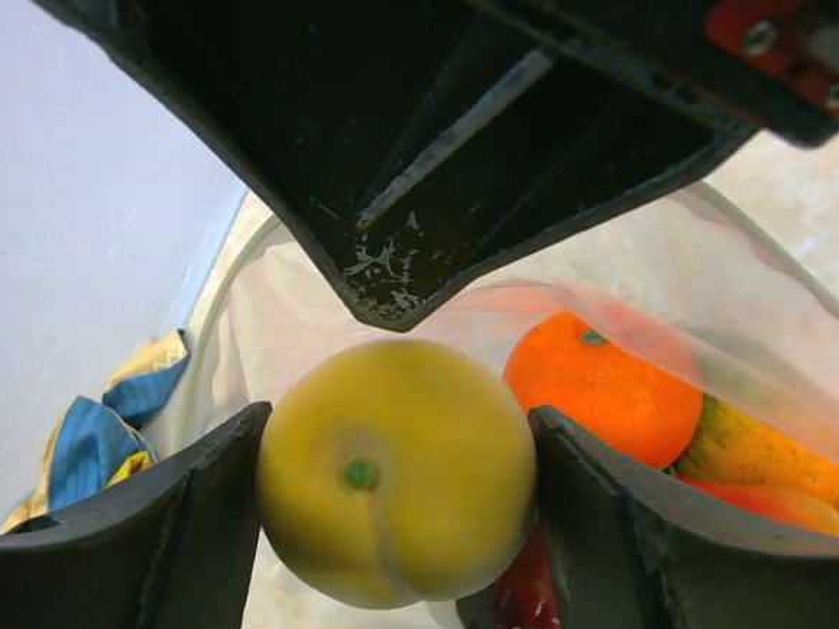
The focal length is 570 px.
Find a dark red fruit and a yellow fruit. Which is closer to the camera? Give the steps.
Dark red fruit: pixel (508, 618), depth ~ 17.7 cm
Yellow fruit: pixel (395, 483), depth ~ 11.1 cm
Depths: 11.1 < 17.7
Closer: yellow fruit
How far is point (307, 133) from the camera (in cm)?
7.3
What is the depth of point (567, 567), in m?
0.116
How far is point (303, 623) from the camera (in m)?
0.374
